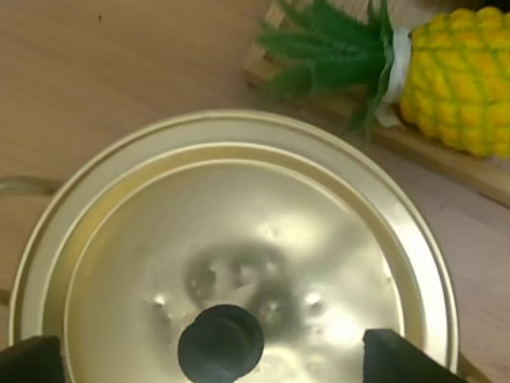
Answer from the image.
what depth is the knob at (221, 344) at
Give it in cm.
17.2
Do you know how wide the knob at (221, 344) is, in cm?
3.2
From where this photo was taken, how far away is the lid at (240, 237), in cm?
19.9
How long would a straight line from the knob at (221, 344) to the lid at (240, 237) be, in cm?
4.4
